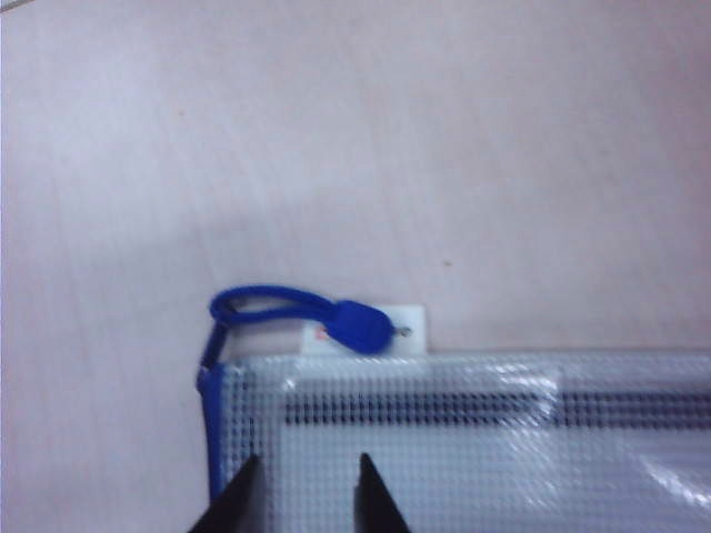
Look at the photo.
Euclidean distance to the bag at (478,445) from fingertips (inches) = 2.9
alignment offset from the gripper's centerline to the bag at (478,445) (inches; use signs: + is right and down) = (1.7, 1.7)
